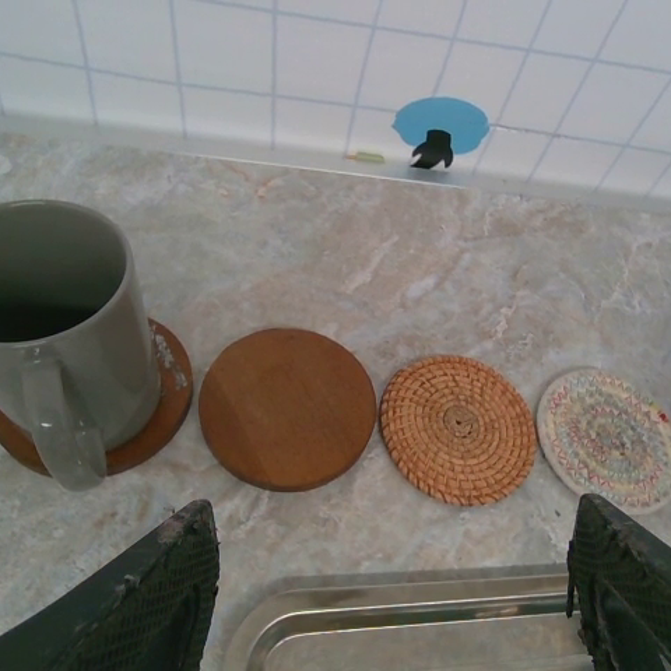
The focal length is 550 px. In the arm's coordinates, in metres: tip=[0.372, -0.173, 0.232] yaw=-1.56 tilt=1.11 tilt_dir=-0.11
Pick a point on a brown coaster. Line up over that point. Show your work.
Brown coaster: pixel (151, 427)
Where the gripper would land: (292, 656)
Error right in the image ≈ -0.092 m
Error up in the image ≈ 0.112 m
Image right, in the arm's axes = (cos(yaw), sin(yaw)) = (cos(-1.56), sin(-1.56)) = (0.011, -1.000)
Image up, in the arm's axes = (-sin(yaw), cos(yaw)) = (1.000, 0.011)
Move = error right × image right + error up × image up = -0.092 × (0.011, -1.000) + 0.112 × (1.000, 0.011) = (0.111, 0.093) m
Goal = tip + move = (0.372, -0.173) + (0.111, 0.093) = (0.483, -0.080) m
Distance to move = √(0.111² + 0.093²) = 0.145 m
Already lined up (within 0.02 m)? 0.145 ≥ 0.02, so no
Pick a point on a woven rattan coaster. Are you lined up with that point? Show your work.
Woven rattan coaster: pixel (459, 428)
Where the gripper would land: (292, 656)
Error right in the image ≈ 0.095 m
Error up in the image ≈ 0.133 m
Image right, in the arm's axes = (cos(yaw), sin(yaw)) = (cos(-1.56), sin(-1.56)) = (0.011, -1.000)
Image up, in the arm's axes = (-sin(yaw), cos(yaw)) = (1.000, 0.011)
Move = error right × image right + error up × image up = 0.095 × (0.011, -1.000) + 0.133 × (1.000, 0.011) = (0.134, -0.094) m
Goal = tip + move = (0.372, -0.173) + (0.134, -0.094) = (0.506, -0.267) m
Distance to move = √(0.134² + (-0.094)²) = 0.164 m
Lined up (within 0.02 m)? 0.164 ≥ 0.02, so no
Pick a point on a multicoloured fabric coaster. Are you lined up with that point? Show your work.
Multicoloured fabric coaster: pixel (608, 439)
Where the gripper would land: (292, 656)
Error right in the image ≈ 0.203 m
Error up in the image ≈ 0.134 m
Image right, in the arm's axes = (cos(yaw), sin(yaw)) = (cos(-1.56), sin(-1.56)) = (0.011, -1.000)
Image up, in the arm's axes = (-sin(yaw), cos(yaw)) = (1.000, 0.011)
Move = error right × image right + error up × image up = 0.203 × (0.011, -1.000) + 0.134 × (1.000, 0.011) = (0.136, -0.202) m
Goal = tip + move = (0.372, -0.173) + (0.136, -0.202) = (0.508, -0.375) m
Distance to move = √(0.136² + (-0.202)²) = 0.244 m
Lined up (within 0.02 m)? 0.244 ≥ 0.02, so no
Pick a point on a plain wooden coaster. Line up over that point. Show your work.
Plain wooden coaster: pixel (288, 406)
Where the gripper would land: (292, 656)
Error right in the image ≈ -0.017 m
Error up in the image ≈ 0.134 m
Image right, in the arm's axes = (cos(yaw), sin(yaw)) = (cos(-1.56), sin(-1.56)) = (0.011, -1.000)
Image up, in the arm's axes = (-sin(yaw), cos(yaw)) = (1.000, 0.011)
Move = error right × image right + error up × image up = -0.017 × (0.011, -1.000) + 0.134 × (1.000, 0.011) = (0.134, 0.018) m
Goal = tip + move = (0.372, -0.173) + (0.134, 0.018) = (0.506, -0.155) m
Distance to move = √(0.134² + 0.018²) = 0.135 m
Already lined up (within 0.02 m)? 0.135 ≥ 0.02, so no
